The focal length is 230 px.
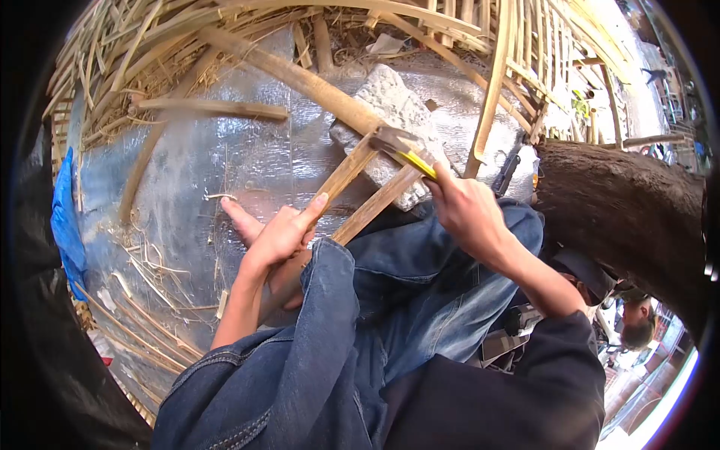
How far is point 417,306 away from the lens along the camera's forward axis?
0.362 metres

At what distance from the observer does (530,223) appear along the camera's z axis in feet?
1.072

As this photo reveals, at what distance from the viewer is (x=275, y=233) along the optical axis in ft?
0.919

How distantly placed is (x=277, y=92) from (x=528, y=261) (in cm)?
50.2

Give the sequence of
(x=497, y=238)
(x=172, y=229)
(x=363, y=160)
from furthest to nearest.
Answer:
(x=172, y=229)
(x=363, y=160)
(x=497, y=238)

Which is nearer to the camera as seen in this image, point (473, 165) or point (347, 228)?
point (347, 228)

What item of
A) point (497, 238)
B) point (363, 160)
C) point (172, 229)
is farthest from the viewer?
point (172, 229)

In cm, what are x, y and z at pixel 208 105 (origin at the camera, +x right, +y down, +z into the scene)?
(-31.5, -22.8, 32.9)

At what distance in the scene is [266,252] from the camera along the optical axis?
27.0 centimetres

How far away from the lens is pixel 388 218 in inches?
15.00

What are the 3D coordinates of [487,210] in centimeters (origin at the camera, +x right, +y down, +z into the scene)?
(14.2, -1.3, 24.8)

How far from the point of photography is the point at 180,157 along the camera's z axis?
353 mm

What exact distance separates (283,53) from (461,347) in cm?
68.3

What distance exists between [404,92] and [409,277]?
293mm

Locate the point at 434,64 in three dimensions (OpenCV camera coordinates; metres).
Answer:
(0.148, -0.352, 0.413)

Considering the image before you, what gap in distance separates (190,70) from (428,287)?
2.205 feet

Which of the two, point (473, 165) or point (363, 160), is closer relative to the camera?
point (363, 160)

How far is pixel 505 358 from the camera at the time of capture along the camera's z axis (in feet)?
1.567

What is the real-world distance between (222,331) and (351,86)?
18.59 inches

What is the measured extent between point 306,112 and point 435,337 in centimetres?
47.2

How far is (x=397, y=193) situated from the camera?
0.333 metres

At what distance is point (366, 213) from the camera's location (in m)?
0.332
